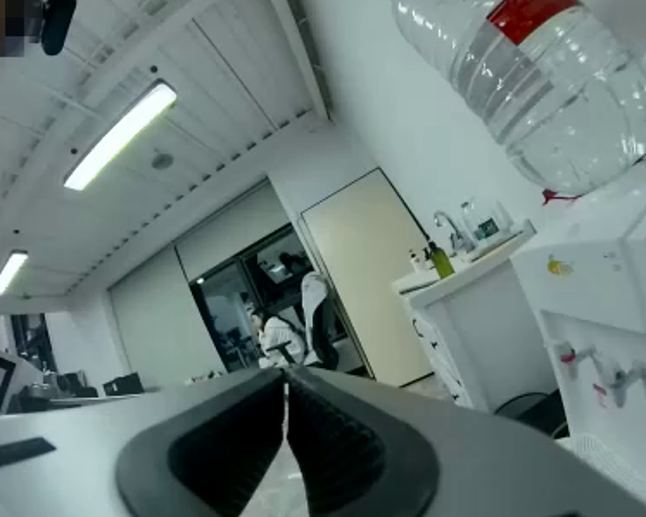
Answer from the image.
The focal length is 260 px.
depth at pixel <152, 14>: 1.031 m.
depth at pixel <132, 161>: 2.064 m.
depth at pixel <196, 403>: 0.071 m.
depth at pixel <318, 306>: 2.214 m.
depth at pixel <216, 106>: 2.062 m.
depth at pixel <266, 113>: 2.476 m.
